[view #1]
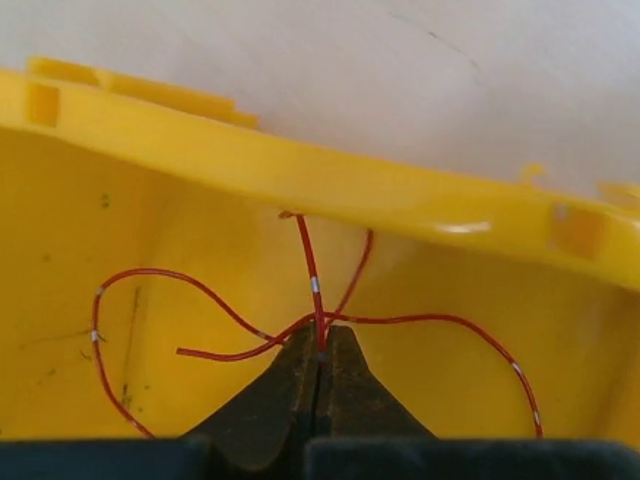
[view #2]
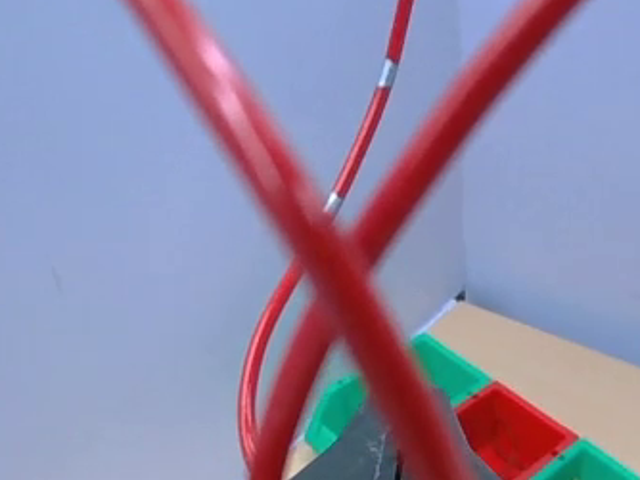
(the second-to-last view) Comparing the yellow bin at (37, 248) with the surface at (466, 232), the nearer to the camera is the surface at (466, 232).
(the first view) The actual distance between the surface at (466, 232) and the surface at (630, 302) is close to 0.082 meters.
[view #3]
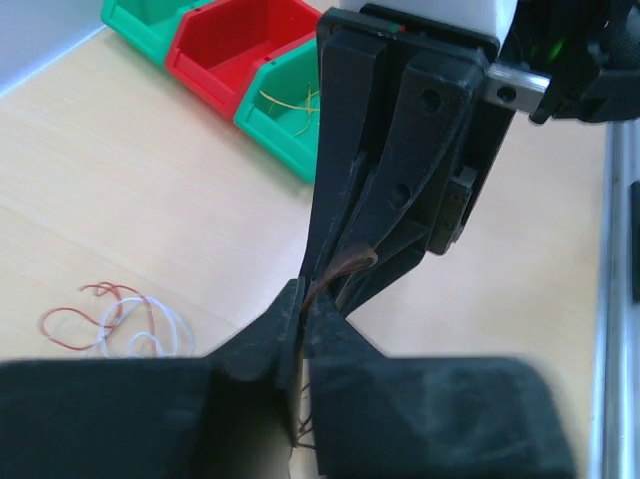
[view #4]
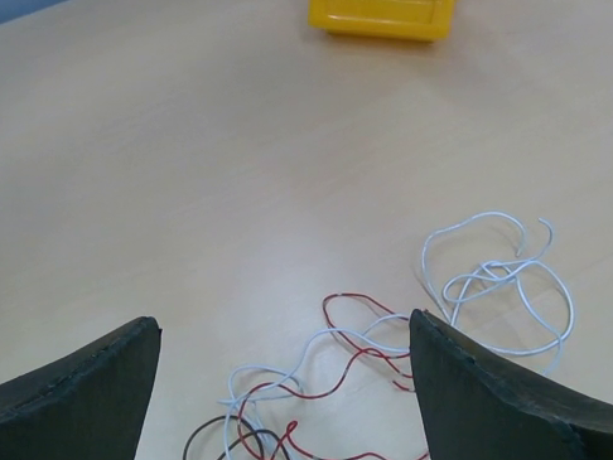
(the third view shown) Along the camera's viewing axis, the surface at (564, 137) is 0.572 meters out.
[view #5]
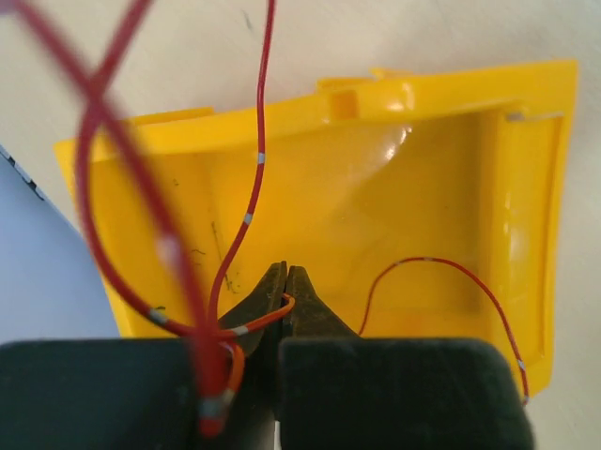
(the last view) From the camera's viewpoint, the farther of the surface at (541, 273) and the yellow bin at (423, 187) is the yellow bin at (423, 187).
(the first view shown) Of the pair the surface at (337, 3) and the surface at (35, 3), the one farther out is the surface at (35, 3).
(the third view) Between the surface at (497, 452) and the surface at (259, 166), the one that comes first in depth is the surface at (497, 452).
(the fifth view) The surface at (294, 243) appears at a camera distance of 0.201 meters.
